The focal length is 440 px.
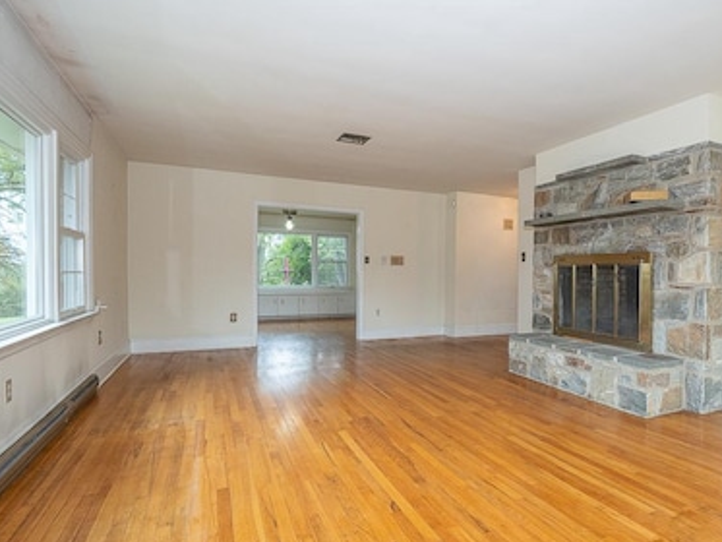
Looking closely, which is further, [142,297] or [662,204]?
[142,297]

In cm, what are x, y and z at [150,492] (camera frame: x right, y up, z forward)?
(-99, -109, 230)

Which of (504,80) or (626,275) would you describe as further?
(626,275)

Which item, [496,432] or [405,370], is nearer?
[496,432]

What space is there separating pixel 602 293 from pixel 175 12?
3844mm

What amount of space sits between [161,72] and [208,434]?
2.51 m

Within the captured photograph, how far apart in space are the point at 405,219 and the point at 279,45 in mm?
4595

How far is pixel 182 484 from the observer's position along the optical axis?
7.74 ft

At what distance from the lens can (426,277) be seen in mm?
7333

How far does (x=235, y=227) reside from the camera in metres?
6.54

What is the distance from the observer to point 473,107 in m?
3.59

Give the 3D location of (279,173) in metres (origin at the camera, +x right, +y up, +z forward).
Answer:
(-1.03, 1.34, 6.43)

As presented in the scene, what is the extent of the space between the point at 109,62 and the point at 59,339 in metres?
1.95

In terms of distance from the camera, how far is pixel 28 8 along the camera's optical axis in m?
2.73

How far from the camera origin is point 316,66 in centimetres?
308

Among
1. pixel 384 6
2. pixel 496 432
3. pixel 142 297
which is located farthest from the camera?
pixel 142 297

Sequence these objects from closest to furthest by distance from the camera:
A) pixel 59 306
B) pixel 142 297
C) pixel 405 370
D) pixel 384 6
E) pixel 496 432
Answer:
1. pixel 384 6
2. pixel 496 432
3. pixel 59 306
4. pixel 405 370
5. pixel 142 297

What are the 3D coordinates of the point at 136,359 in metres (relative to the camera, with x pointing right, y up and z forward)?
(-2.64, -1.10, 5.86)

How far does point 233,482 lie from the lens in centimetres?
234

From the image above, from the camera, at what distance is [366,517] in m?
1.92

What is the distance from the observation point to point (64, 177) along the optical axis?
401cm

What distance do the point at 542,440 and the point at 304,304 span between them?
25.8ft

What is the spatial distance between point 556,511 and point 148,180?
6.10 meters
